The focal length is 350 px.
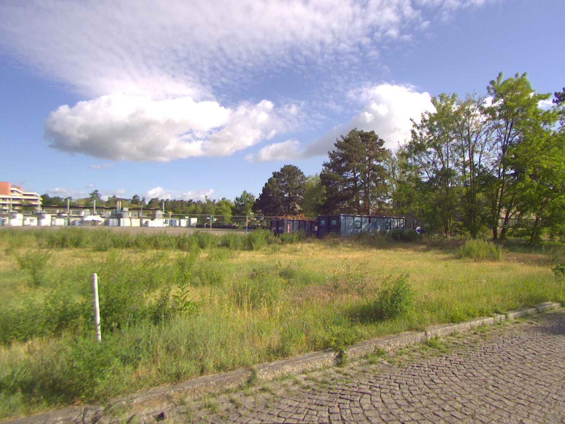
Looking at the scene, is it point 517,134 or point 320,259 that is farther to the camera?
point 517,134

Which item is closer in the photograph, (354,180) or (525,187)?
(525,187)

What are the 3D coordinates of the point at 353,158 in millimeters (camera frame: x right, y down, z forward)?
(12961, -9432, 63301)

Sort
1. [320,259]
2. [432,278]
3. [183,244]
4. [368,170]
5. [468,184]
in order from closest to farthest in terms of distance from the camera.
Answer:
1. [432,278]
2. [320,259]
3. [183,244]
4. [468,184]
5. [368,170]

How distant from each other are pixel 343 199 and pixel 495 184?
38.5 m

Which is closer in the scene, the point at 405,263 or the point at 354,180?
the point at 405,263

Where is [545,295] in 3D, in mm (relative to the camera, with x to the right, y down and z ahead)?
(5352, 1624, 6937)

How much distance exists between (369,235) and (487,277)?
1362 centimetres

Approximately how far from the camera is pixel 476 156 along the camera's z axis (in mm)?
23762

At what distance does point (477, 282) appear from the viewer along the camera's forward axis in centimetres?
787

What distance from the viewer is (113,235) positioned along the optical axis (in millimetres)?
15429

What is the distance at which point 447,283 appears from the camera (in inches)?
293

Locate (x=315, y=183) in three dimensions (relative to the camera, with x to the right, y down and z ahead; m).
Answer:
(7.35, -6.16, 77.84)

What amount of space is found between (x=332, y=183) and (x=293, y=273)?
55.6m

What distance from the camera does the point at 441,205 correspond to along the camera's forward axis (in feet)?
70.6

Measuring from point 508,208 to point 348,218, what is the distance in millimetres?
11036

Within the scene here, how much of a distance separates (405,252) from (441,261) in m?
2.78

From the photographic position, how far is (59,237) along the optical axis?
51.6 feet

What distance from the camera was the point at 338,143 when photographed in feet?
214

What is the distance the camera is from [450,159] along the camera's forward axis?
831 inches

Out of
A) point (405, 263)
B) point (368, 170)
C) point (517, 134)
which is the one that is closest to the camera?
point (405, 263)

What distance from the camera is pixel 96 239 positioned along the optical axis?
14.9 m

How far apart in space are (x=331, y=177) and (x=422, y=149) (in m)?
37.2
